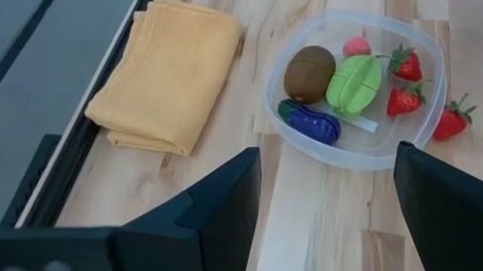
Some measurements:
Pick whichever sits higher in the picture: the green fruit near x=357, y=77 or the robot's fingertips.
the green fruit near x=357, y=77

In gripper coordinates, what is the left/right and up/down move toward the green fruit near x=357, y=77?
right: 5.4 cm and down: 4.2 cm

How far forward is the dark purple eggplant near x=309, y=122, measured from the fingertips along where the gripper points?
21.9 cm

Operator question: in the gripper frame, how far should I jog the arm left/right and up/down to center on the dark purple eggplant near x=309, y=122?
right: 0.5 cm and down: 8.2 cm

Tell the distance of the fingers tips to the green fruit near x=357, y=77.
25.0 cm

